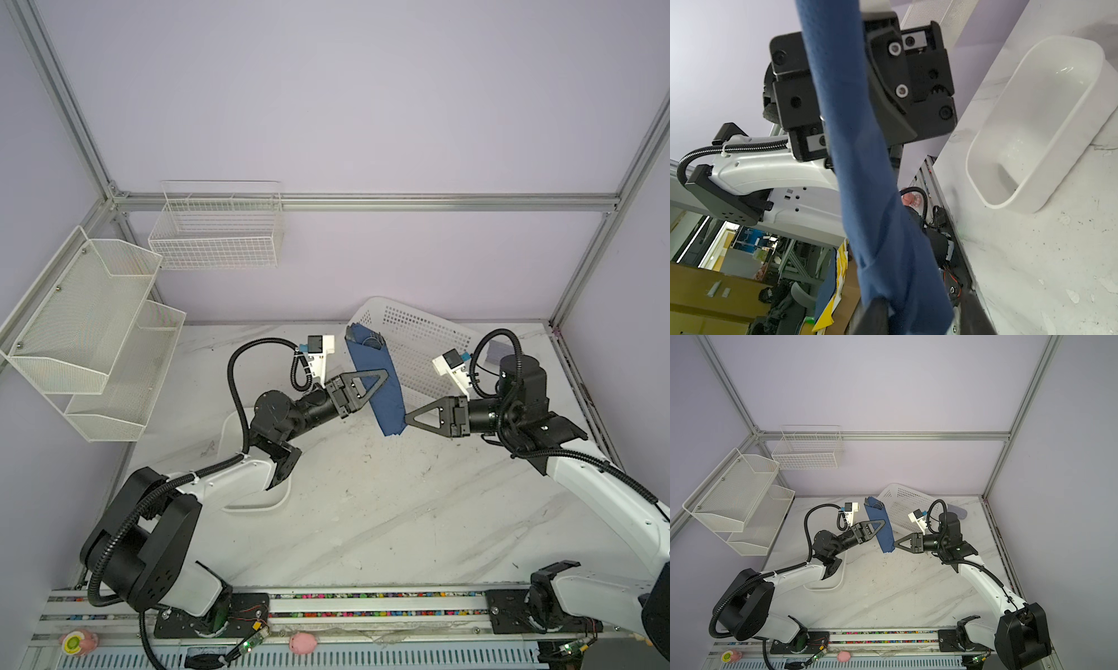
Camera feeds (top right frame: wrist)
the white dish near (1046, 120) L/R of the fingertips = right
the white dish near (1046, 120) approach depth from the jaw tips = 0.364 m
